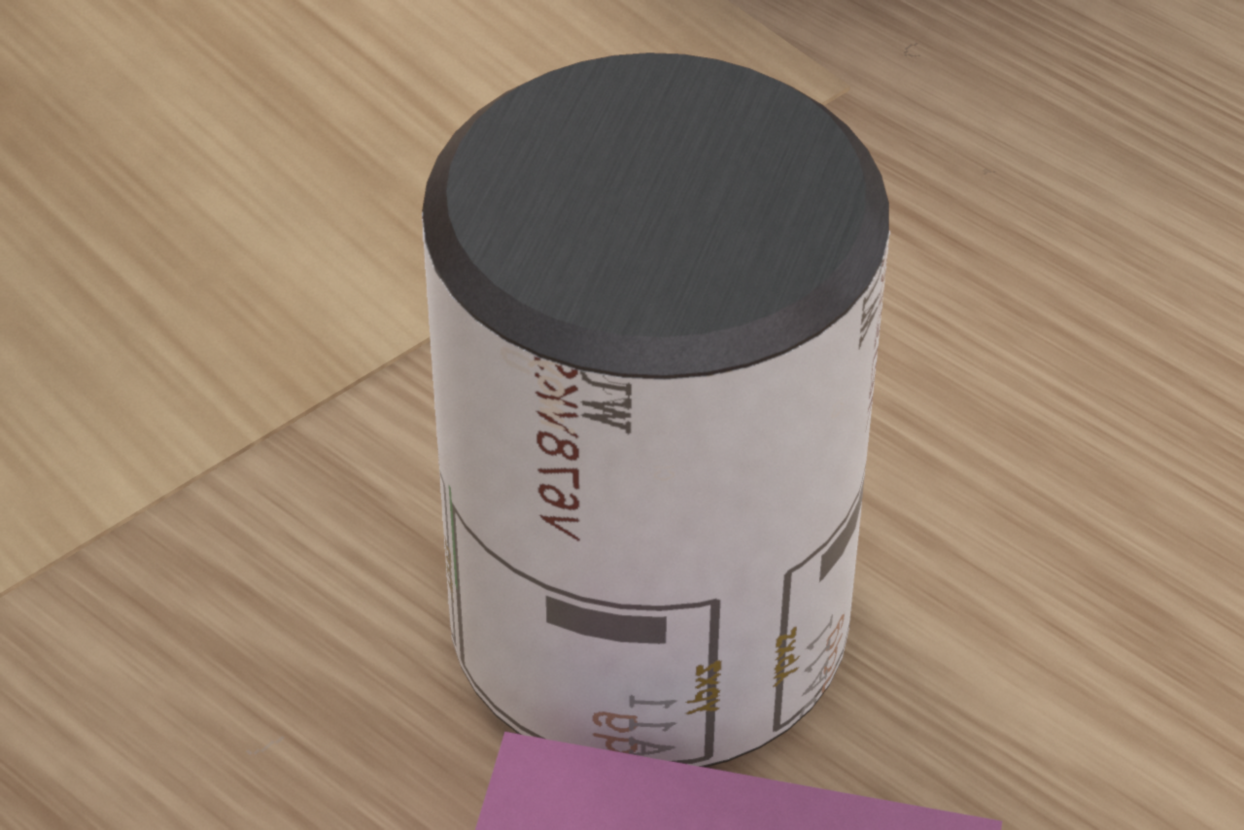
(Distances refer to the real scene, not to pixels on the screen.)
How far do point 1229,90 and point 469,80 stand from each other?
171 mm

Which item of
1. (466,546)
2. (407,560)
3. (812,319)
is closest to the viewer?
(812,319)

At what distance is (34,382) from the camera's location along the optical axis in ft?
1.798

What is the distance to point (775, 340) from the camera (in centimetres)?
40.8

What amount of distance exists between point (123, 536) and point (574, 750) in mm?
116

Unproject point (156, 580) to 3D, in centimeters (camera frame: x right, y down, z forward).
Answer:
(-8.8, 3.1, 51.5)

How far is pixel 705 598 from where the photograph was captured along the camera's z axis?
44.5cm

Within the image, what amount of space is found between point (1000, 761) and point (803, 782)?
36 mm

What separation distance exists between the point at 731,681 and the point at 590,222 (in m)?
0.090

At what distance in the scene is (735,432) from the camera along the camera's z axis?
417 millimetres

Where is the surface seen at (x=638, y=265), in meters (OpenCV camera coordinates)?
(0.002, -0.023, 0.415)

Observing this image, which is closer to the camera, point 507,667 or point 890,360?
point 507,667

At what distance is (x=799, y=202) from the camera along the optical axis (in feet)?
1.394

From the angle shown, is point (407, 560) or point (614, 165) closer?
point (614, 165)

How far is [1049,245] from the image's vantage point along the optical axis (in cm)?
57.8

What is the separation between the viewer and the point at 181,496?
529 mm

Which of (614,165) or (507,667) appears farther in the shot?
(507,667)

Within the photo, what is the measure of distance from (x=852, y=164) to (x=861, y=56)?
0.638 ft

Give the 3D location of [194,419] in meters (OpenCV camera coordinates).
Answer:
(-0.085, 0.001, 0.541)

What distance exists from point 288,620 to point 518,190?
0.119 m

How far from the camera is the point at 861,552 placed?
520 millimetres

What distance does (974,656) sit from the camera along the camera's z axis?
50.3 cm

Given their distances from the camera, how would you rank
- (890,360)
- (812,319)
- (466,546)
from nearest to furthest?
(812,319), (466,546), (890,360)
